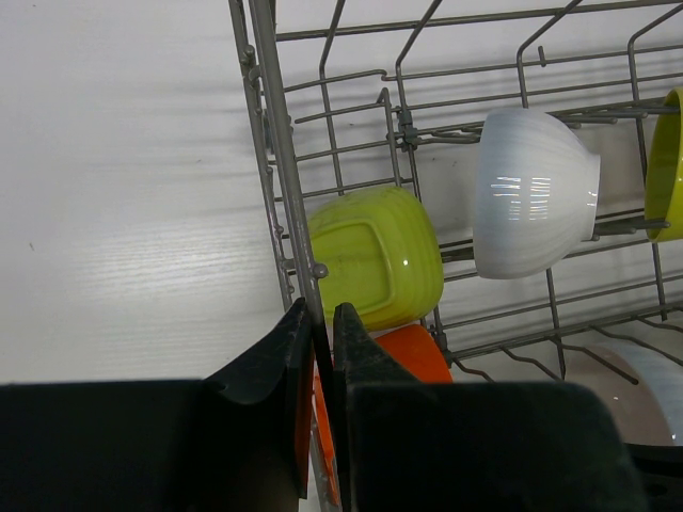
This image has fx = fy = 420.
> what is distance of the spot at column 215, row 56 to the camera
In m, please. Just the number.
0.35
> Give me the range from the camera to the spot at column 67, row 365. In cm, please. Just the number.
34
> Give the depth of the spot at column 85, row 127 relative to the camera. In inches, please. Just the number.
13
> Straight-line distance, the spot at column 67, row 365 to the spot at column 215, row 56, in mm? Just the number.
283
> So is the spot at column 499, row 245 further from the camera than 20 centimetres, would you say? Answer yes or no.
Yes.
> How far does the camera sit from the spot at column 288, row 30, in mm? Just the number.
355
